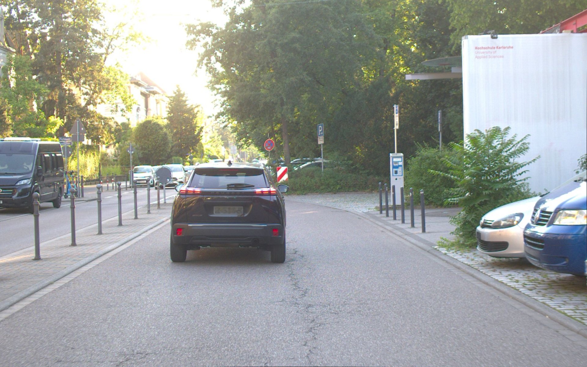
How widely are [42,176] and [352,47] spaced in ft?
65.2

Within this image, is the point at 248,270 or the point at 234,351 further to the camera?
the point at 248,270

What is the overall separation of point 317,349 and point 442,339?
1.21 metres

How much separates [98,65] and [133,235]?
194ft

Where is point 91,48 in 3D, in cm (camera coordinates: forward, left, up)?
(7940, 1516, 989)

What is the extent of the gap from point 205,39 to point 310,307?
43.2m

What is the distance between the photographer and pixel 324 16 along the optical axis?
159ft

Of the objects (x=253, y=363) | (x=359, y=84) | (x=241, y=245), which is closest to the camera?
(x=253, y=363)

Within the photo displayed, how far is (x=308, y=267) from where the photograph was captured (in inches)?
616

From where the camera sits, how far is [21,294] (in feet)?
38.8

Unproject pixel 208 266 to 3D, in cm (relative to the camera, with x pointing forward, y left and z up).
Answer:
(1547, 122, -127)

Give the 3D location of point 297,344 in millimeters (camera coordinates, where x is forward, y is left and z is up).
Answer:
(8975, -46, -1398)

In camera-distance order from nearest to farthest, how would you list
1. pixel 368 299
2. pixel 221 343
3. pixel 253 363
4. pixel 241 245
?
pixel 253 363 < pixel 221 343 < pixel 368 299 < pixel 241 245

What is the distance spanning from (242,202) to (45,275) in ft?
9.64

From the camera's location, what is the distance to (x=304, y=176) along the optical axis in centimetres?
5020

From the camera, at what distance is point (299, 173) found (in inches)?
1970

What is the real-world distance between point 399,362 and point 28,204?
92.6 feet

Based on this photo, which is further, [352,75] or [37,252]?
[352,75]

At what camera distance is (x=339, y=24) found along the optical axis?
4802 centimetres

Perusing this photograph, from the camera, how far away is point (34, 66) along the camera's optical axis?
73.2m

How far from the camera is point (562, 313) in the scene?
10.6 m

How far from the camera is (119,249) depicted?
1803 centimetres

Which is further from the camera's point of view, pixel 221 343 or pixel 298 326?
pixel 298 326
